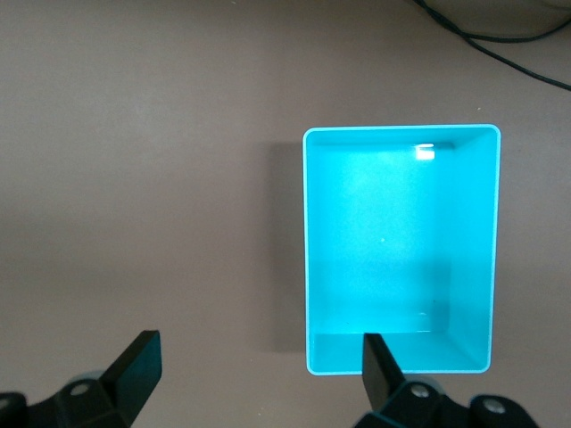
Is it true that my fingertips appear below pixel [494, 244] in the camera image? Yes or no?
yes
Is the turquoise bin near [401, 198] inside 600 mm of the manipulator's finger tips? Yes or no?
yes
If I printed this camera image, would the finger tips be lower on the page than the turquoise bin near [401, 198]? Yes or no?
yes
